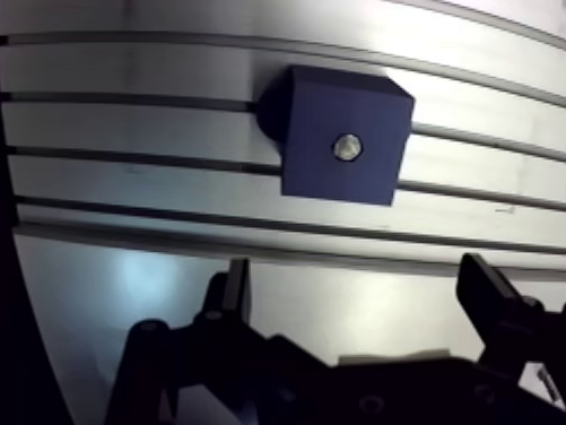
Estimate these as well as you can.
What's the distance to the dark blue block located at (313, 164) from the camera position?
0.269 m
Please report the distance between the lens and the spot at (416, 111).
0.322 m
Compute the depth of the spot at (305, 208) in camera coordinates.
0.363 m
Is the spot at (252, 22) further back in the scene than the spot at (48, 319)? (Y/N)
N
